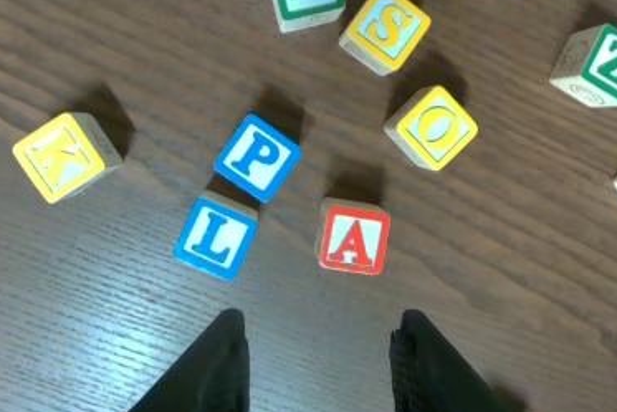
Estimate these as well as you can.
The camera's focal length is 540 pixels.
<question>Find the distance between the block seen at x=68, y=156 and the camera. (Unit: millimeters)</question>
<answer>234 mm</answer>
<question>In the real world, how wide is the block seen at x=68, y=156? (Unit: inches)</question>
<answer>1.5 in</answer>
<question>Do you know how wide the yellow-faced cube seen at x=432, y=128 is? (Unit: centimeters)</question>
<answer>3.3 cm</answer>
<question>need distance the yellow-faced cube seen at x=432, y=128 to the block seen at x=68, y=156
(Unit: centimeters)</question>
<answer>16.3 cm</answer>
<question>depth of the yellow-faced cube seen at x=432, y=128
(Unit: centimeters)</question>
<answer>24.9 cm</answer>
